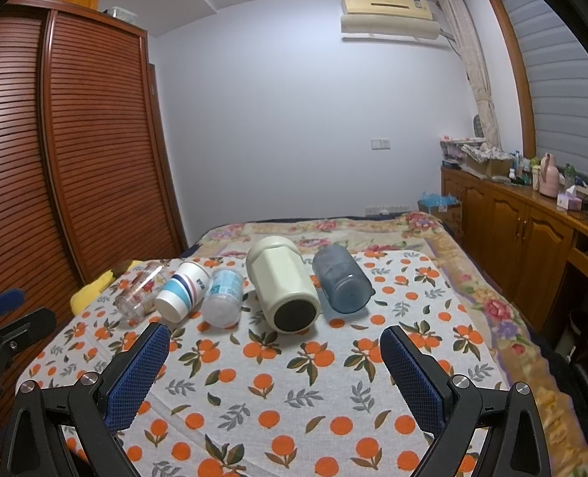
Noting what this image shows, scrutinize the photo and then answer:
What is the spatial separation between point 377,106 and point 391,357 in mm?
2278

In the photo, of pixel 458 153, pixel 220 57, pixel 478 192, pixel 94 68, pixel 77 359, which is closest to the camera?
pixel 77 359

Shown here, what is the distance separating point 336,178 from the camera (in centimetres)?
219.2

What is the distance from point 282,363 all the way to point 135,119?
135.6 cm

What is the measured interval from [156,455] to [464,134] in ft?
8.983

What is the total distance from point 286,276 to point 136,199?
1100mm

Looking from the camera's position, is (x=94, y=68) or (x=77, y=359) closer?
(x=77, y=359)

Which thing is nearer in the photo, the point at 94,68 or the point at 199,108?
the point at 94,68

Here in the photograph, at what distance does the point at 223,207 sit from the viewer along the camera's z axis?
237.1 cm

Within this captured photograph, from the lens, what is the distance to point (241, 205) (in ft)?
7.733

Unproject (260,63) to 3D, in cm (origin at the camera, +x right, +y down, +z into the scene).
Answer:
(-26.2, -153.6, 184.6)

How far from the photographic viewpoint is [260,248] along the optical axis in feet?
1.228

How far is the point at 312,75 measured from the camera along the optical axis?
1863 millimetres

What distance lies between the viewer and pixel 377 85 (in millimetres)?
1842

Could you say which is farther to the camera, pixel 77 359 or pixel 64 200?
pixel 64 200

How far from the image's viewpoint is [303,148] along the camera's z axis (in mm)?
2115

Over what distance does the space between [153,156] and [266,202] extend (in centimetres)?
123.0

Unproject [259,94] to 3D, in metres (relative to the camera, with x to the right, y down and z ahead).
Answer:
(-0.277, -1.252, 1.960)

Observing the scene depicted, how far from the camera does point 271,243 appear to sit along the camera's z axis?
1.240 feet

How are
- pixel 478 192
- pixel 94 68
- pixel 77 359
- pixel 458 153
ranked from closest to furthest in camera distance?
1. pixel 77 359
2. pixel 94 68
3. pixel 478 192
4. pixel 458 153

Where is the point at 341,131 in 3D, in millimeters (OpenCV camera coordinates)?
(414, -912, 2034)

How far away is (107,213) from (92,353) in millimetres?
822

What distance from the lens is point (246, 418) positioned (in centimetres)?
20.0
